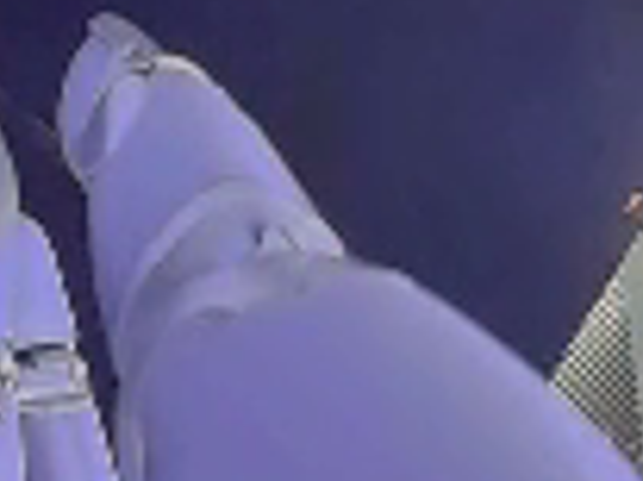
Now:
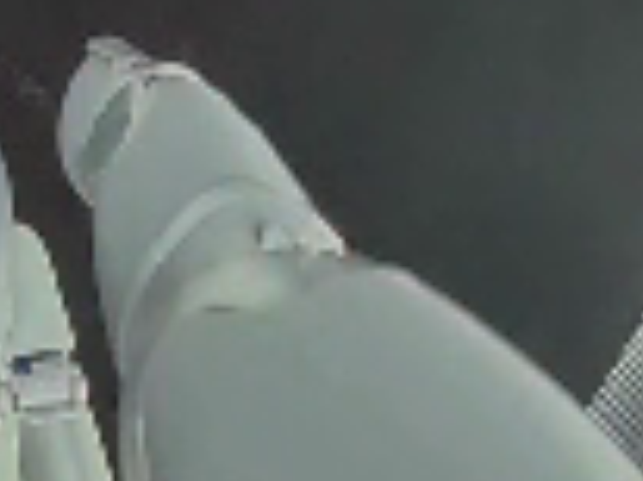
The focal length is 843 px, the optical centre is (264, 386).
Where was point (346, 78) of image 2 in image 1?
[296, 70]
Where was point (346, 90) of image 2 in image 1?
[296, 82]
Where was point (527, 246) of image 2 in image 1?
[477, 235]
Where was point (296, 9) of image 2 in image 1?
[246, 2]
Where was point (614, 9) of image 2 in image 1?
[563, 0]
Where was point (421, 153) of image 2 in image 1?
[371, 143]
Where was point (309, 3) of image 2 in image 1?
out of view
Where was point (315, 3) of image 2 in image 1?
out of view
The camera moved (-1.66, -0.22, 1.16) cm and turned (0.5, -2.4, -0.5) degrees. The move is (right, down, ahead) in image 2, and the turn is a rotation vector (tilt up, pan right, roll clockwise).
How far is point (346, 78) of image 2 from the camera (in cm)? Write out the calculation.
In image 1: (296, 70)
Lens distortion: too large to triangulate
Estimated depth ≈ 104.0 cm
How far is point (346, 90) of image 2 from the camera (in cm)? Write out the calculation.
In image 1: (296, 82)
Lens distortion: too large to triangulate
Estimated depth ≈ 104.6 cm
